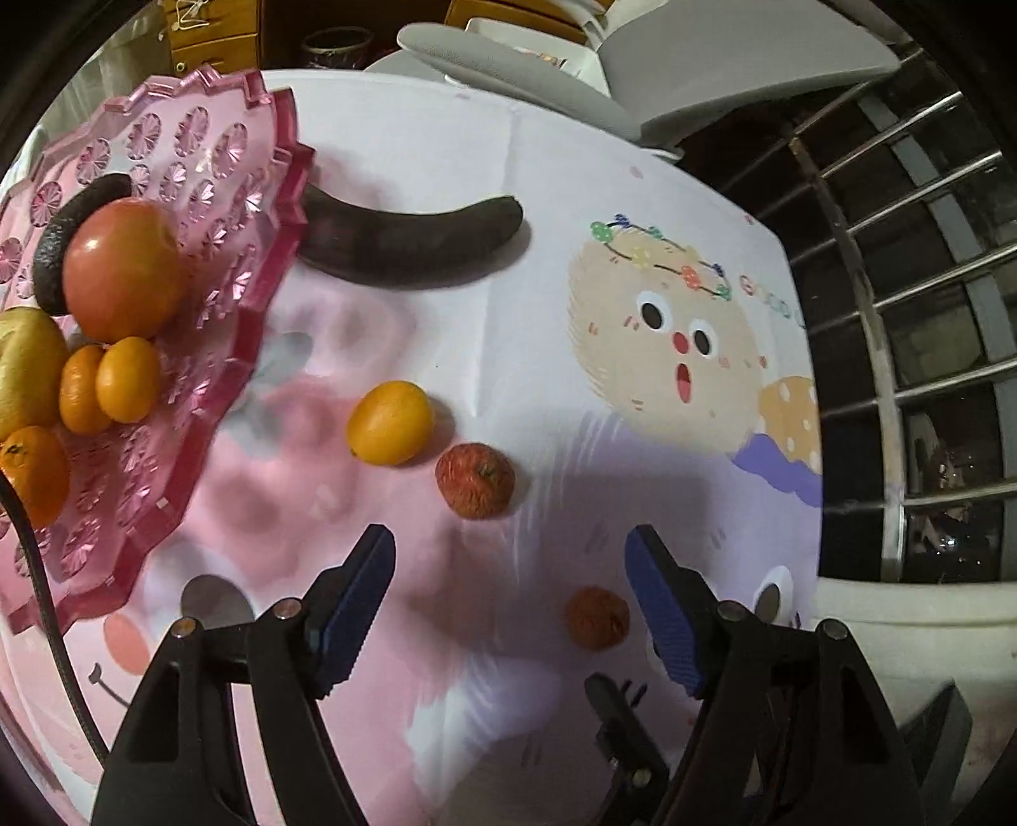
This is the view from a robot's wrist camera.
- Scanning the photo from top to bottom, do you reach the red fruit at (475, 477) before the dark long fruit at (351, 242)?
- no
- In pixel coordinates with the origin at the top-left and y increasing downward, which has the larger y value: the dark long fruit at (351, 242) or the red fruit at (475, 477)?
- the red fruit
